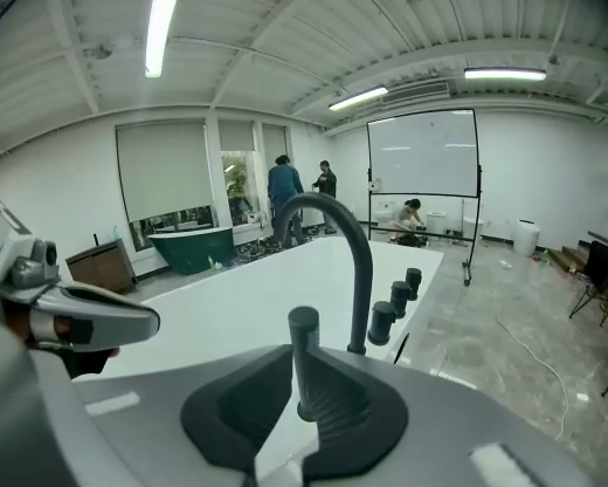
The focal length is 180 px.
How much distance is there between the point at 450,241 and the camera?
2498 mm

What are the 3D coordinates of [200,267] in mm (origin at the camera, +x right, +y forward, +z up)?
(-1480, 2286, -320)

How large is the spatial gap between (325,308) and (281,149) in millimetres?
3732

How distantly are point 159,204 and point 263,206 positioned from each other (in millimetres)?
1953

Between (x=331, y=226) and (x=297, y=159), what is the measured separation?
172.4 cm

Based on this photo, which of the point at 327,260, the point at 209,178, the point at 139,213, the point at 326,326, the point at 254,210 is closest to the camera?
the point at 326,326

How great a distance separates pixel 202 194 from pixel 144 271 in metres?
1.637

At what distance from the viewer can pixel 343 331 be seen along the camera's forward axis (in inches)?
36.43

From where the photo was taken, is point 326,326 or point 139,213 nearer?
point 326,326

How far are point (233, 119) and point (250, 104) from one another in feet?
1.423

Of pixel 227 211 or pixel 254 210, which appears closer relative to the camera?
pixel 227 211

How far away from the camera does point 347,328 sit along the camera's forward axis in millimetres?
944

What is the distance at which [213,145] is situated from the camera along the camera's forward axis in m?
2.759

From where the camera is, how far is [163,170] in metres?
2.377

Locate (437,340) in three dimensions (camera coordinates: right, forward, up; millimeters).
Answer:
(830, 833, -572)

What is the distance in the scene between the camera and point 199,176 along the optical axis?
9.181ft

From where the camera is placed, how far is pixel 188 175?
2676 mm

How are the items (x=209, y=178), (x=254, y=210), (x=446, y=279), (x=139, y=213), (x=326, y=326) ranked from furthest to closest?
1. (x=254, y=210)
2. (x=209, y=178)
3. (x=139, y=213)
4. (x=446, y=279)
5. (x=326, y=326)

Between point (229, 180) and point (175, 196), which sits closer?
point (175, 196)

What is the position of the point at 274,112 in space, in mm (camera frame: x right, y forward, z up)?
(-581, 3139, 2626)

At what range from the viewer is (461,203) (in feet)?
8.548

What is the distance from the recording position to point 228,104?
255.7 centimetres

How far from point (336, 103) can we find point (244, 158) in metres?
2.007
